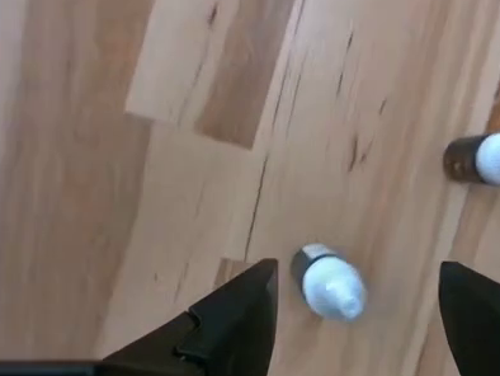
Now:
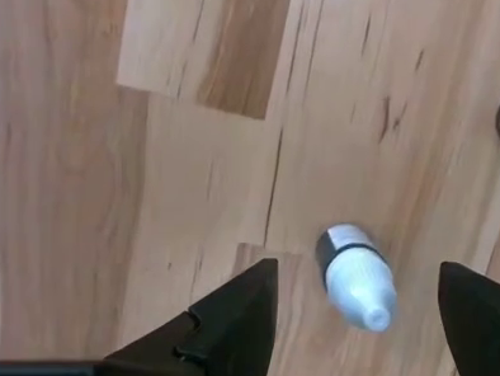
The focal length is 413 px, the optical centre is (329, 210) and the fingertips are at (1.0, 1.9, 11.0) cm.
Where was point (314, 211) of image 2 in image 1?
[291, 230]
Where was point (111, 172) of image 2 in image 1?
[110, 188]
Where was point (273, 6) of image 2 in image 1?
[265, 57]
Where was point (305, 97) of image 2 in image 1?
[287, 132]
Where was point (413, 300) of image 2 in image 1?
[375, 315]
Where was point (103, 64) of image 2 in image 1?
[115, 95]
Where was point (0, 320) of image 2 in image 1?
out of view
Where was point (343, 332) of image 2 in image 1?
[314, 343]
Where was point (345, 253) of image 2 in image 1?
[322, 259]
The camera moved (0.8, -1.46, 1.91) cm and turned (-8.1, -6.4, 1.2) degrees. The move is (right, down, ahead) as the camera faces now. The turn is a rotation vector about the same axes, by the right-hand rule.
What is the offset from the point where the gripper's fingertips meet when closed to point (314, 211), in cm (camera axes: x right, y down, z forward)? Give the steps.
Match in image 1: (291, 230)
Lens distortion: small
Without the rotation = (291, 230) rotated by (8.1, 6.4, -1.2) degrees = (337, 172)
Parallax in y = 172 − 211 = -39 px
Pixels from centre = 172 − 210 = -38 px
Depth = (focal length × move down − pixels from centre × move ahead) ÷ parallax = (413 × (-1.46) − (-38) × 1.91) ÷ (-39) = (-602.98 − (-72.58)) ÷ (-39) = -530.4 ÷ (-39) = 13.6 cm
Right of the camera = (x − centre x) × depth ÷ focal length = (314 − 329) × 13.6 ÷ 413 = -0.5 cm
Down from the camera = (y − centre y) × depth ÷ focal length = (211 − 210) × 13.6 ÷ 413 = 0.0 cm
Offset = (right, down, depth) − fingertips = (-0.5, 0.0, 13.6) − (1.0, 1.9, 11.0) = (-1.5, -1.9, 2.6) cm
Between the fingers? no
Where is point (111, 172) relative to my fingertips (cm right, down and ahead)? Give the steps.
Match in image 1: (110, 188)
Lens distortion: small
Without the rotation = (110, 188) rotated by (8.1, 6.4, -1.2) degrees = (162, 135)
Parallax in x = 162 − 111 = 51 px
Pixels from centre = 162 − 329 = -167 px
Depth = (focal length × move right − pixels from centre × move ahead) ÷ parallax = (413 × 0.8 − (-167) × 1.91) ÷ 51 = (330.4 − (-318.97)) ÷ 51 = 649.37 ÷ 51 = 12.7 cm
Right of the camera = (x − centre x) × depth ÷ focal length = (111 − 329) × 12.7 ÷ 413 = -6.7 cm
Down from the camera = (y − centre y) × depth ÷ focal length = (172 − 210) × 12.7 ÷ 413 = -1.2 cm
Offset = (right, down, depth) − fingertips = (-6.7, -1.2, 12.7) − (1.0, 1.9, 11.0) = (-7.7, -3.1, 1.7) cm
Between the fingers? no
